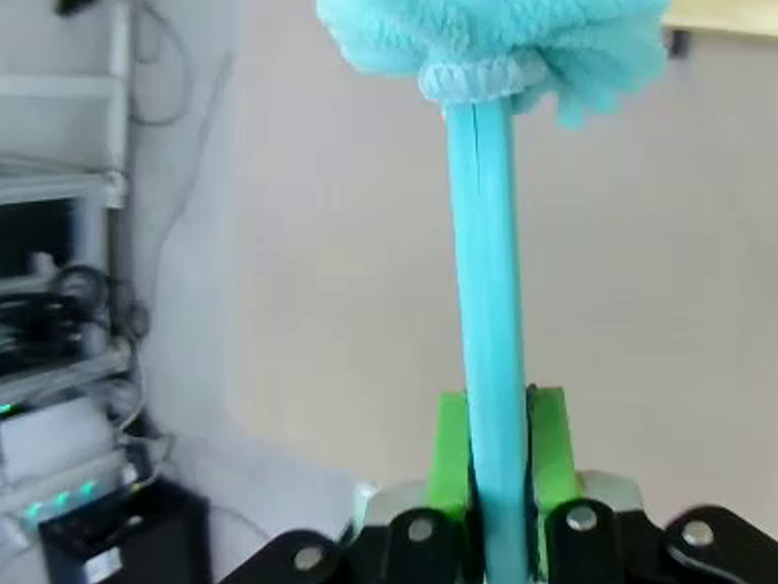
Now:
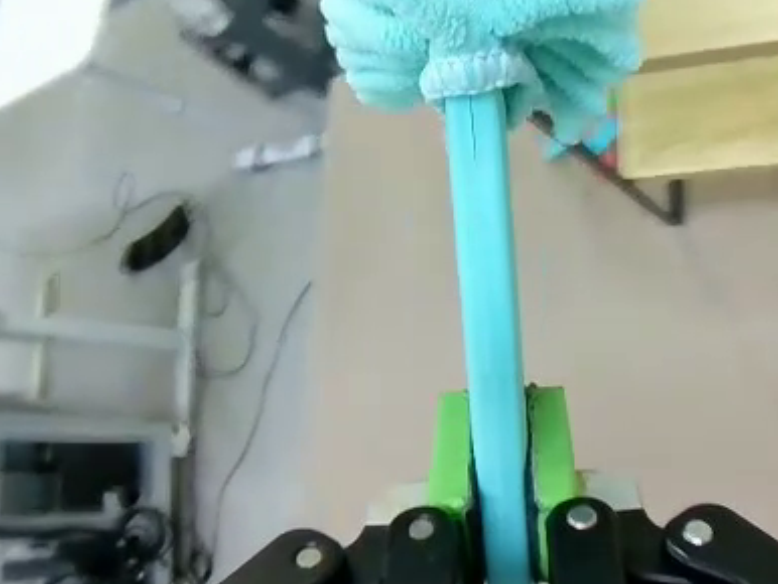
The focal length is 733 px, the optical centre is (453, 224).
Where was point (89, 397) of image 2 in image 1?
[23, 149]
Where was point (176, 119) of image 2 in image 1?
out of view
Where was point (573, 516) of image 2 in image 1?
on the gripper
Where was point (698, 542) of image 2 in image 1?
on the gripper
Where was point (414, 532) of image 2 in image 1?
on the gripper
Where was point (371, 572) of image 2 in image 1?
on the gripper
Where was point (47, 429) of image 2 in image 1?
out of view
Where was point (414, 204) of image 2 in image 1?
out of view
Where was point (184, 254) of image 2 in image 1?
out of view
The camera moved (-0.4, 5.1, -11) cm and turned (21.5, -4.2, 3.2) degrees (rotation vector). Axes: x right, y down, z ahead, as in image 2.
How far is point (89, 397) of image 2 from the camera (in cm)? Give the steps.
In image 1: (23, 149)
Lens distortion: too large to triangulate
Depth ≈ 236.9 cm
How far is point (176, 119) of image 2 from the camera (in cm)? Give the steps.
In image 1: out of view, so can't triangulate
Depth ≈ 242.8 cm
